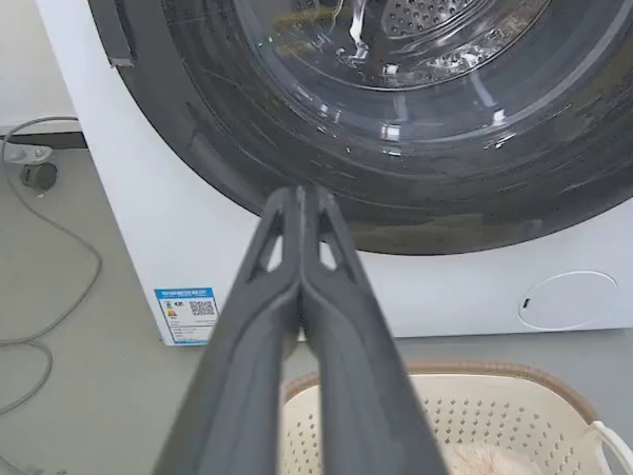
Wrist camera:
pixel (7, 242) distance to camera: 910 mm
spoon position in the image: No spoon in this image
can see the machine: Yes
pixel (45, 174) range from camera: 1004 mm
